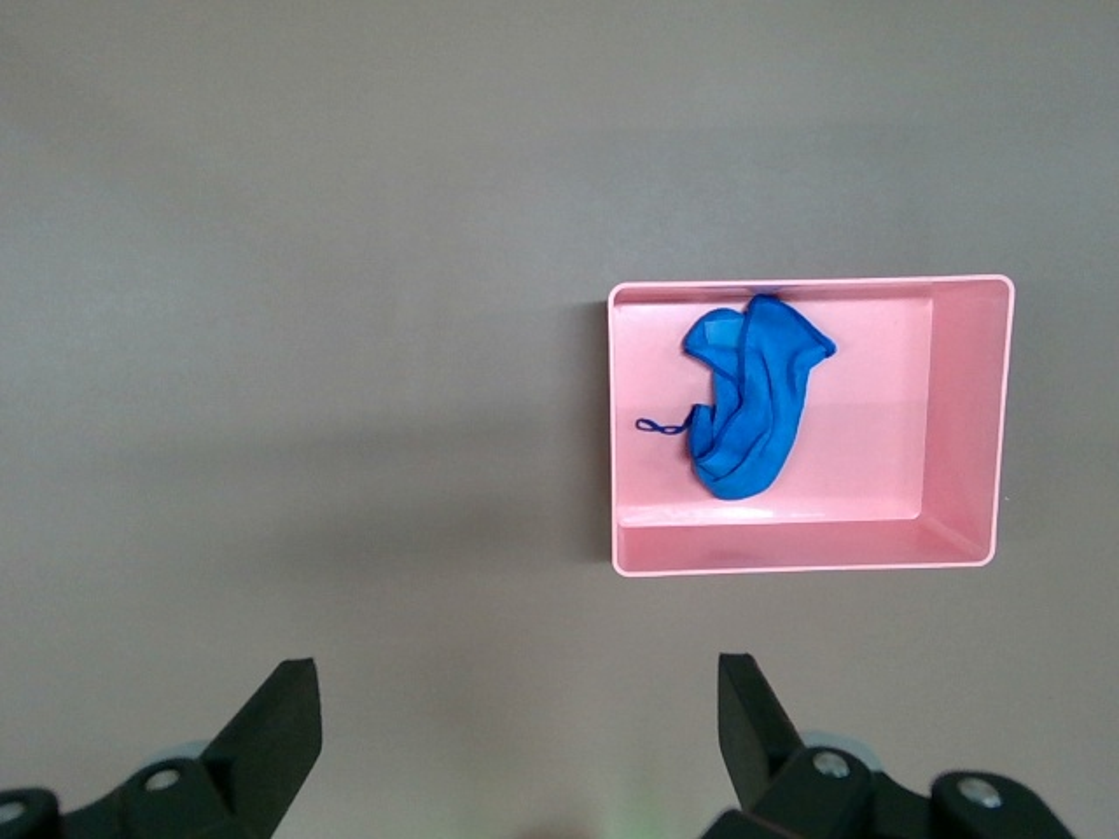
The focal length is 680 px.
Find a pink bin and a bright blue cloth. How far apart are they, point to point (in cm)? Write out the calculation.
Pink bin: at (887, 485), depth ≈ 65.3 cm
Bright blue cloth: at (763, 350), depth ≈ 61.4 cm
Difference across the image ≈ 18.3 cm
Depth difference = 65.3 - 61.4 = 3.9 cm
Straight-line distance = √(difference across the image² + depth difference²) = √(18.3² + 3.9²) = 18.7 cm
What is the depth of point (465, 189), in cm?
60.8
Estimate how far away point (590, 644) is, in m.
0.681
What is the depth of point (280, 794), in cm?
13.0
